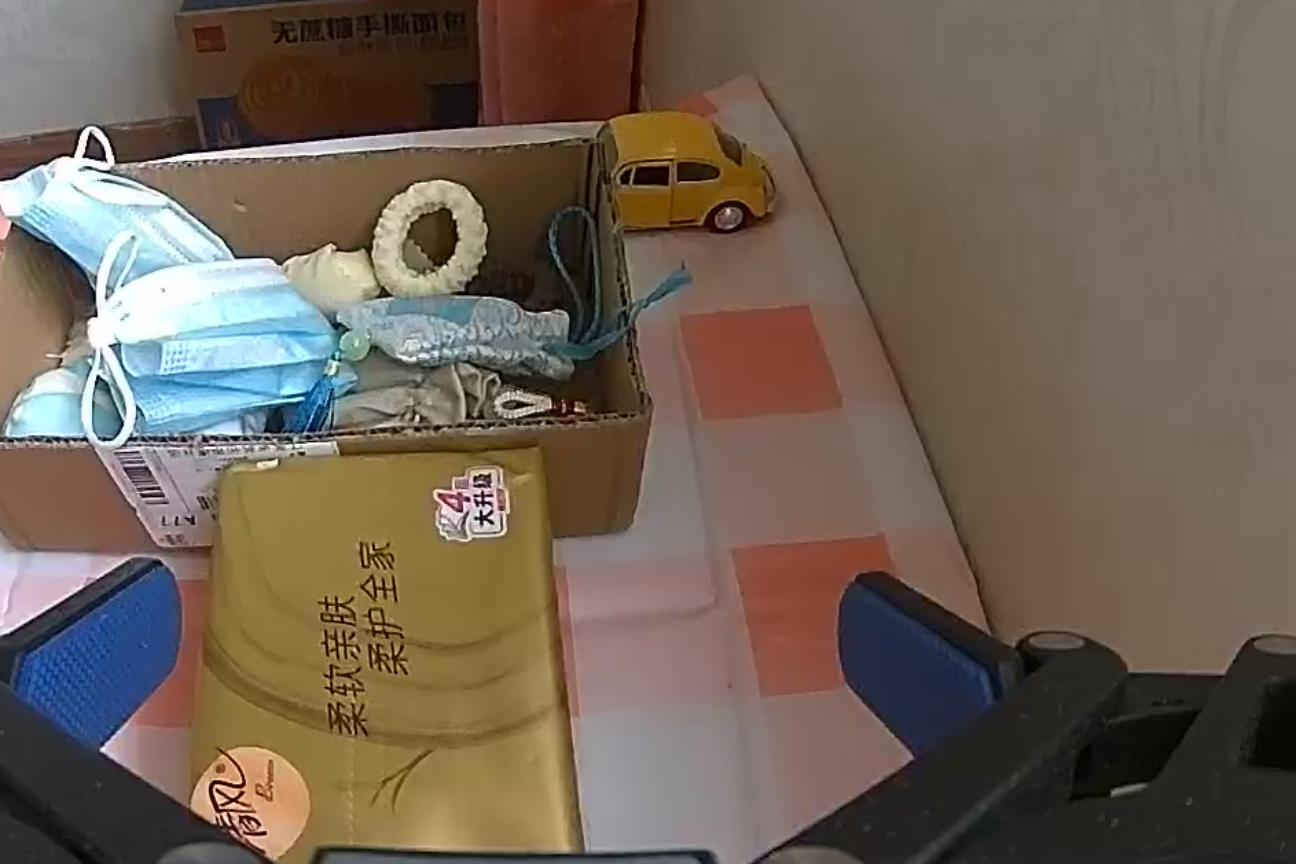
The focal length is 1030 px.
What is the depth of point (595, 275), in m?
0.372
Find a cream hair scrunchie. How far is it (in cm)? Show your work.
Pixel: (422, 198)
Endpoints: (374, 238), (487, 238)
Size in pixels = 487 - 374 = 113 px
Physical size: about 4.2 cm
Distance = focal length * physical size / size in pixels = 1030 * 4.2 / 113 = 38.3 cm
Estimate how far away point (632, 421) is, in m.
0.293
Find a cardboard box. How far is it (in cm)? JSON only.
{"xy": [48, 489], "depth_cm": 30.3}
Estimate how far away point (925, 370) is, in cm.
36.6
